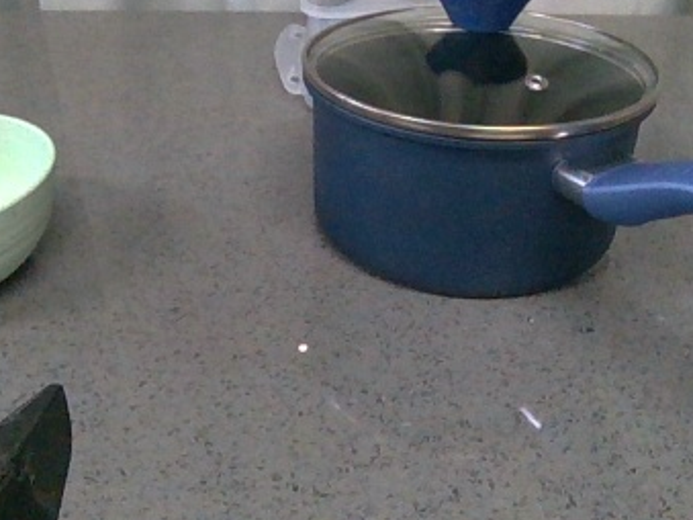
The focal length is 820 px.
depth check: point [7, 62] beyond point [481, 275]? (Y/N) Y
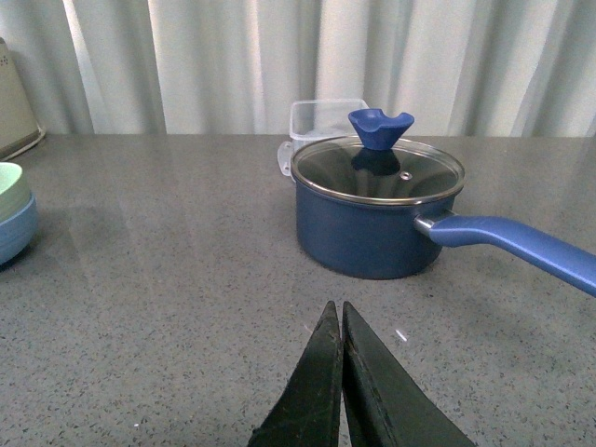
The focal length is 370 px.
depth check: point [168, 377] beyond point [481, 309]? (Y/N) N
